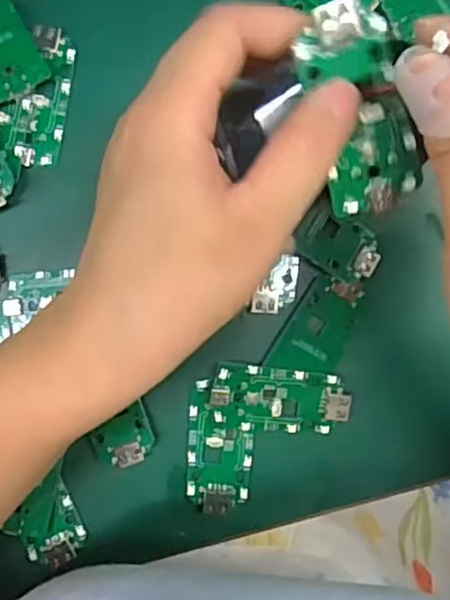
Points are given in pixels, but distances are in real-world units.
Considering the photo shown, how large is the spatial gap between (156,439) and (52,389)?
0.12 metres

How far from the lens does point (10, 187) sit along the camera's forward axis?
28.1 centimetres

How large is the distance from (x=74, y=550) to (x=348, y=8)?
0.26 meters

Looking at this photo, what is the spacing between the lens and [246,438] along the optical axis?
29.8 centimetres

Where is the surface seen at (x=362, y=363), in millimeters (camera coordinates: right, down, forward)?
(65, 30, 303)

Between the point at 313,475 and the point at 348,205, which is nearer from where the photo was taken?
the point at 348,205

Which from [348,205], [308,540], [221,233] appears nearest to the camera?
[221,233]

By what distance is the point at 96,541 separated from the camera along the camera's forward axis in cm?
29.8

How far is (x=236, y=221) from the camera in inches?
6.93

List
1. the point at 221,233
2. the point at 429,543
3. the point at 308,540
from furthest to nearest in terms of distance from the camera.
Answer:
the point at 429,543, the point at 308,540, the point at 221,233

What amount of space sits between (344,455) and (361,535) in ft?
0.23

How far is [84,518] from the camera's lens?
11.70 inches

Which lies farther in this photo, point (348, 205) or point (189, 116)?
point (348, 205)

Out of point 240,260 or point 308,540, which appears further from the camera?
point 308,540

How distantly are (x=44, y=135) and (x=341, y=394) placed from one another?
18.4 cm

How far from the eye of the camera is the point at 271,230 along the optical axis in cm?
18.1

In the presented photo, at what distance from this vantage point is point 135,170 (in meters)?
0.18

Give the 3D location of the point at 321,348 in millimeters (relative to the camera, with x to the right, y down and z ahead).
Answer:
(45, 23, 299)

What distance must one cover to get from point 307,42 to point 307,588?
0.19 metres

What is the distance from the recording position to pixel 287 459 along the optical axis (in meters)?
0.30

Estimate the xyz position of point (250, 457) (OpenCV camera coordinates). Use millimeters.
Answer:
(12, 74, 298)

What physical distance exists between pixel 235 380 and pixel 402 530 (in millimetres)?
159

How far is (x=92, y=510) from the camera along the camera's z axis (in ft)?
0.98
